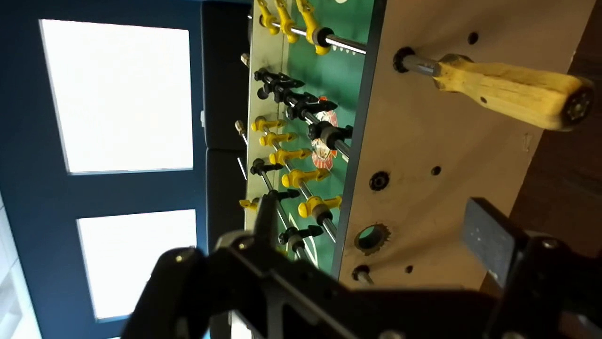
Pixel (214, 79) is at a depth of 2.2 metres.
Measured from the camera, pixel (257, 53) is 0.9 metres away.
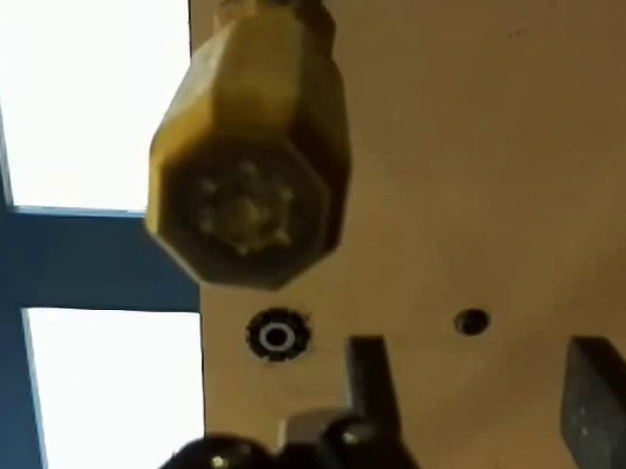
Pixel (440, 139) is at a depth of 0.3 metres.
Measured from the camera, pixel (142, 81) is 3.7 metres away.
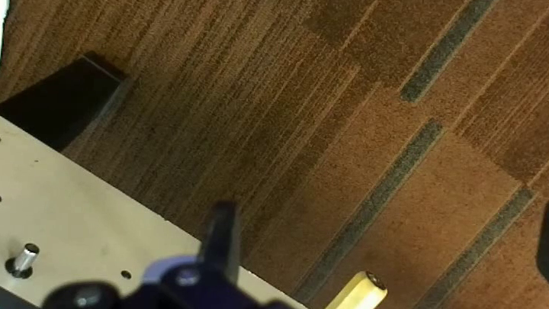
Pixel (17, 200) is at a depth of 0.6 metres.
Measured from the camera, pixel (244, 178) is 1.3 metres away.
